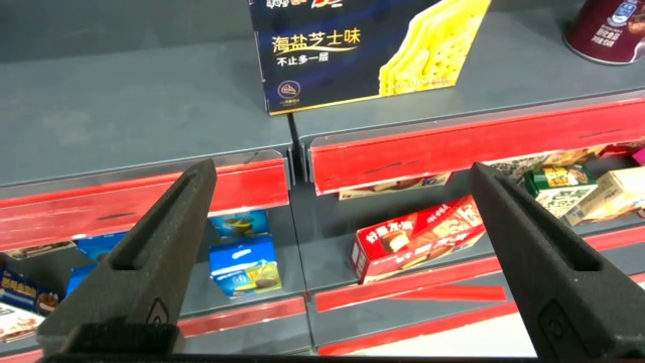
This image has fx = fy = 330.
Along the viewing direction, how far away is point column 185, row 142?
[A] 14 in
[B] 10 in
B
Point column 104, row 93 is how far from the camera?
[A] 6 in
[B] 11 in
B
What's the depth to point column 277, row 308?
[A] 22 in
[B] 6 in
[C] 12 in
A
Let me know the depth of point column 549, row 98.
[A] 23 in
[B] 48 in
[C] 5 in
[D] 11 in
D
